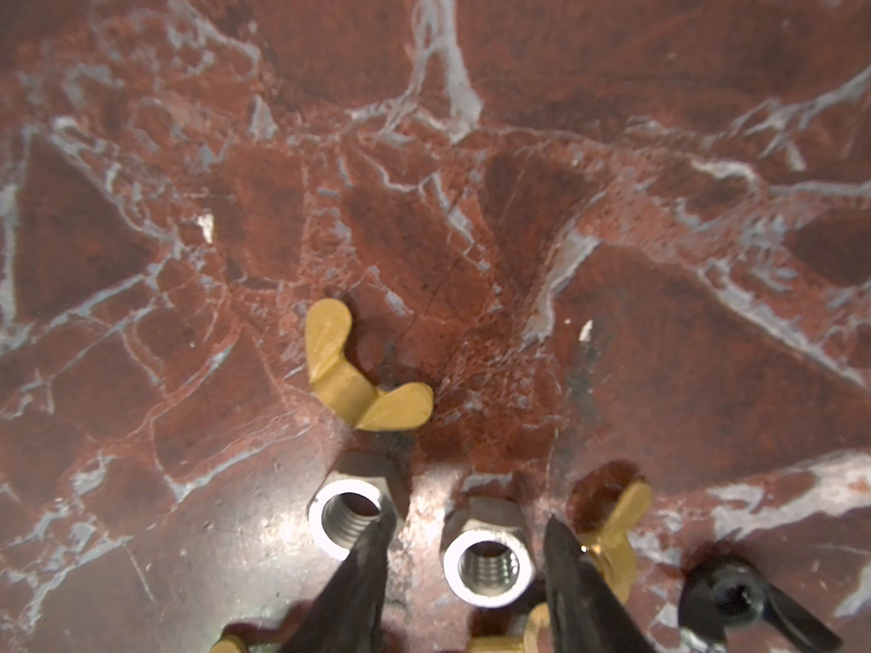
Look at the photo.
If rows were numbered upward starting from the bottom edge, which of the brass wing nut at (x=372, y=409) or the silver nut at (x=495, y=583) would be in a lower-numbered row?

the silver nut

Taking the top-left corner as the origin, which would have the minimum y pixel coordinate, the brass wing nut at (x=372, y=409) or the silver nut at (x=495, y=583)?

the brass wing nut

